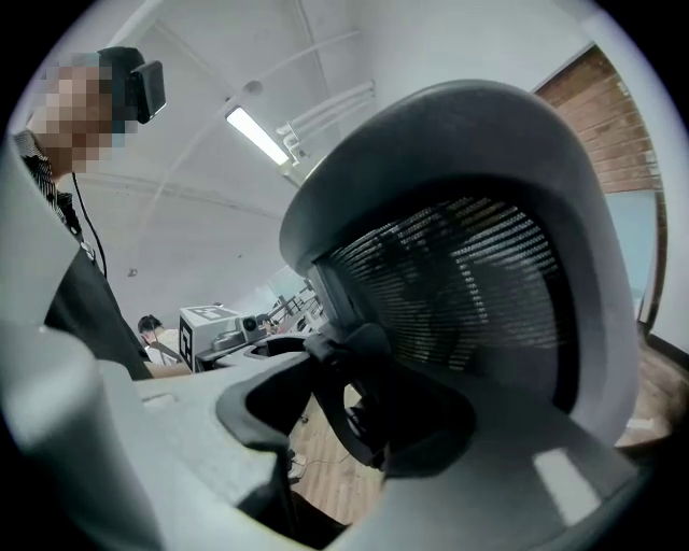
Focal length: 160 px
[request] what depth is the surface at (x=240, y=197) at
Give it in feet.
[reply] ~9.6 ft
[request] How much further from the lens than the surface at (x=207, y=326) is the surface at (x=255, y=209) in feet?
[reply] ~11.6 ft
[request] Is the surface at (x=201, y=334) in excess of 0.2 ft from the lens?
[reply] yes
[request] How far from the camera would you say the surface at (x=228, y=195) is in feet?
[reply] ~8.6 ft
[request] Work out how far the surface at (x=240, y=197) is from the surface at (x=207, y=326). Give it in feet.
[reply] ~12.7 ft
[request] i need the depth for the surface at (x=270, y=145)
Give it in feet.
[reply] ~5.4 ft
